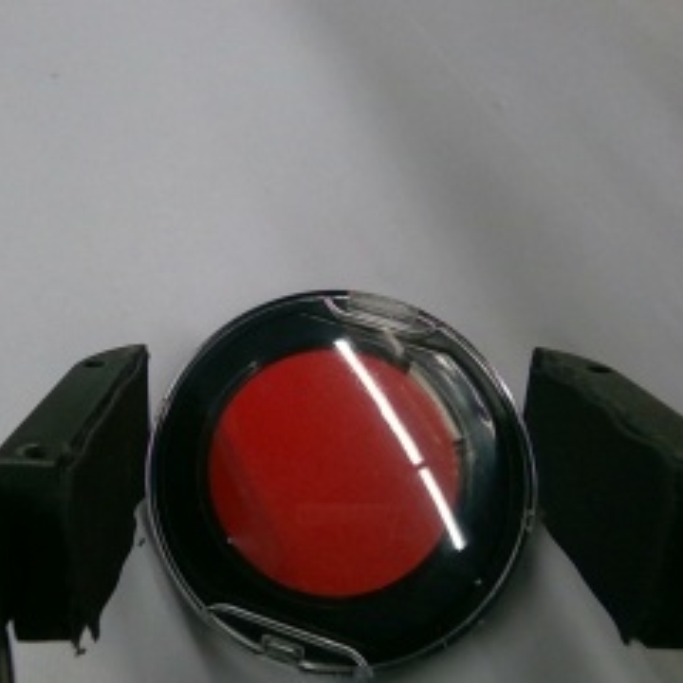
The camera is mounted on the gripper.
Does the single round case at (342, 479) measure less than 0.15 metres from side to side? Yes.
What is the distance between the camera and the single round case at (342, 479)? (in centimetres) It's 9.9 centimetres away.
